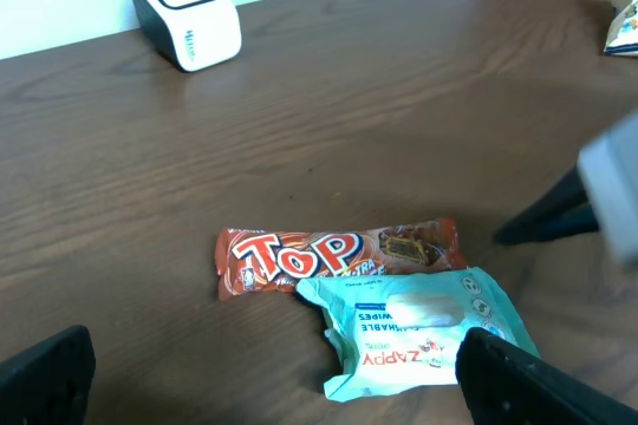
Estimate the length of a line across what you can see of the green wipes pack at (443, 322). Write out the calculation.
True size ≈ 10.5 cm
Edges: (329, 339), (516, 312)
Size in the image = √((516 − 329)² + (339 − 312)²) = 189 px
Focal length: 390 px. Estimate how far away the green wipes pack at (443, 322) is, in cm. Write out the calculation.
Distance = focal length × true size / size in the image = 390 × 10.5 / 189 = 21.7 cm
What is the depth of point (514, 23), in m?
0.567
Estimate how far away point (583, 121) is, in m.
0.400
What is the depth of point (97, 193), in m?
0.312
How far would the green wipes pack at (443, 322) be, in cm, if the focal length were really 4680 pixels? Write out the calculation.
Distance = focal length × true size / size in the image = 4680 × 10.5 / 189 = 260.0 cm
